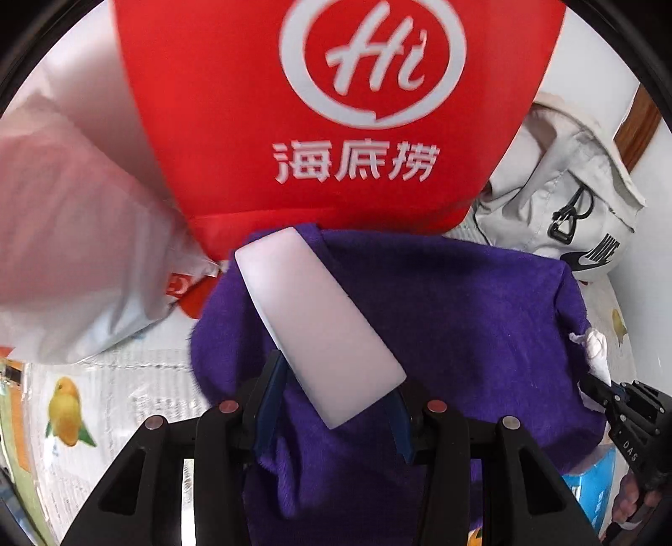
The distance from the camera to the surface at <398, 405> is seventy-nine millimetres.
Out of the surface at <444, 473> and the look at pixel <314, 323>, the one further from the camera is the look at pixel <314, 323>.
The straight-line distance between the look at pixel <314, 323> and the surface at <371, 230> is one hundred twenty millimetres.
